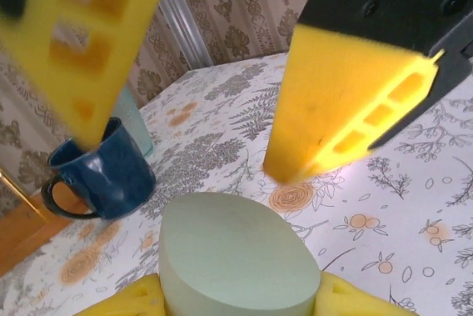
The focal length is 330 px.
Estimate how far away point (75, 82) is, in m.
0.07
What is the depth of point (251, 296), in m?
0.07
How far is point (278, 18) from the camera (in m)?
0.61
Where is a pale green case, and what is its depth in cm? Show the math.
Location: (232, 267)
Endpoints: (161, 283), (319, 283)
Size in the image = 319 − 161 = 158 px
True size ≈ 3.7 cm
Distance from the camera = focal length × true size / size in the image = 330 × 3.7 / 158 = 7.7 cm
